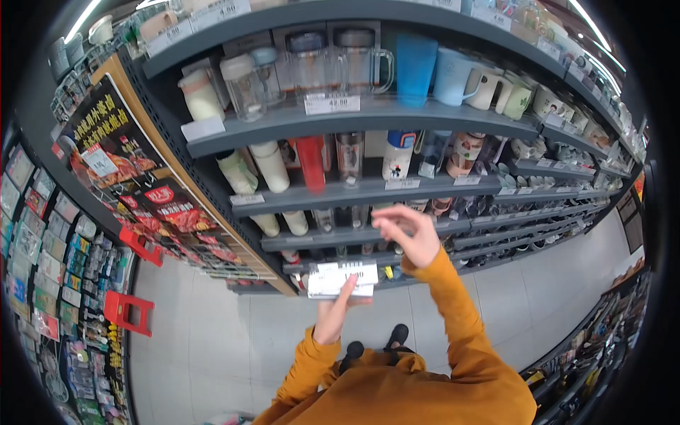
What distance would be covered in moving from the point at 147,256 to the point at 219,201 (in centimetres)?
193.3

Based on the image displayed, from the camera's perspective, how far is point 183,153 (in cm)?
39.0

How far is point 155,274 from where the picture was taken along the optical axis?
171.8cm

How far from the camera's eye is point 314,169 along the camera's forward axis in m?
0.549

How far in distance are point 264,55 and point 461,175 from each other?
23.60 inches

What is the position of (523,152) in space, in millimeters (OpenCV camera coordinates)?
(627, -209, 460)

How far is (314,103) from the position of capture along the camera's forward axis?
1.146 feet

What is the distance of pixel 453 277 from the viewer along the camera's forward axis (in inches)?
11.52

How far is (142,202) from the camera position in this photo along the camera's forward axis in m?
0.415

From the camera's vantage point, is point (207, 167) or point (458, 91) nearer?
point (458, 91)

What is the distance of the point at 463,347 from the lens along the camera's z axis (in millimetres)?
272

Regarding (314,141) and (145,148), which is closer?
(145,148)

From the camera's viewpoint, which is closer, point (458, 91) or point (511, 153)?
point (458, 91)

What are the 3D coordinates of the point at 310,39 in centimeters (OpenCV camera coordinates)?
(-2.9, -29.7, 27.2)

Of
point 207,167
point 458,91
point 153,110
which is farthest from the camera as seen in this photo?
point 207,167

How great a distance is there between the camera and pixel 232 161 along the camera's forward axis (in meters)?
0.500

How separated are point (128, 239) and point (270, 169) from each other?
1.912 metres

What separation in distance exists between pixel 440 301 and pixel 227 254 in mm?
645

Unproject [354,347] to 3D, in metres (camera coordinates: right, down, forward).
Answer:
(0.184, 0.889, 1.287)

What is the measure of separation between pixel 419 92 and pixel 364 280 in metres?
0.369

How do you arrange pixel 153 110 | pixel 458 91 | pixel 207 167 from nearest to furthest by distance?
pixel 153 110 < pixel 458 91 < pixel 207 167

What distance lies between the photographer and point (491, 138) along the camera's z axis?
1.620 ft

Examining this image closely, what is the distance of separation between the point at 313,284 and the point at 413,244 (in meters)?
0.165
